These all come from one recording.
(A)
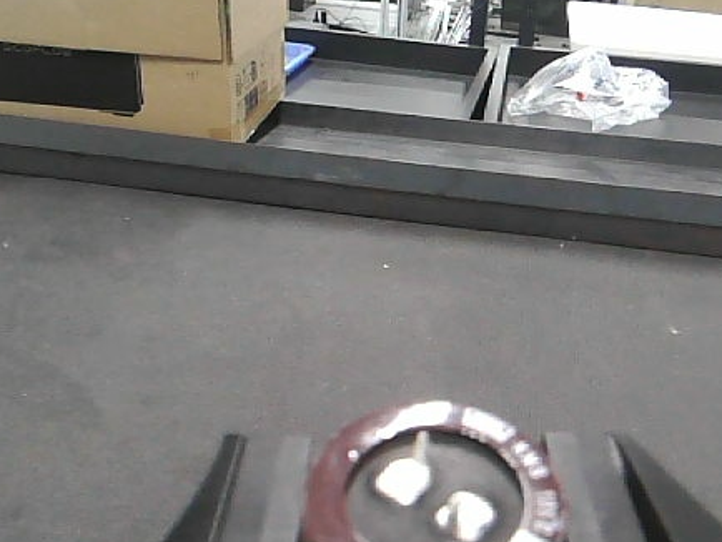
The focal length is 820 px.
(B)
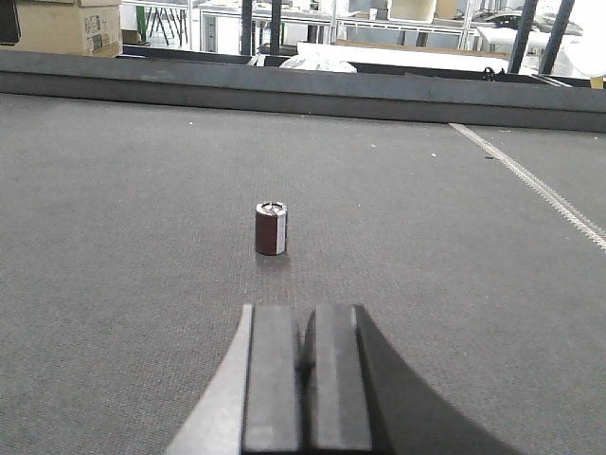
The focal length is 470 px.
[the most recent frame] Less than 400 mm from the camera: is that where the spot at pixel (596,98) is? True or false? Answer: False
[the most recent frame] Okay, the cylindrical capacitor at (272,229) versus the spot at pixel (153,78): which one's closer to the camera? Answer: The cylindrical capacitor at (272,229)
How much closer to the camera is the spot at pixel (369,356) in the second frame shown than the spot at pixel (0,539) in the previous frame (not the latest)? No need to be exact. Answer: 468 mm
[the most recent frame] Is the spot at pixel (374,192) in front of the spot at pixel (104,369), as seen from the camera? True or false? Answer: False
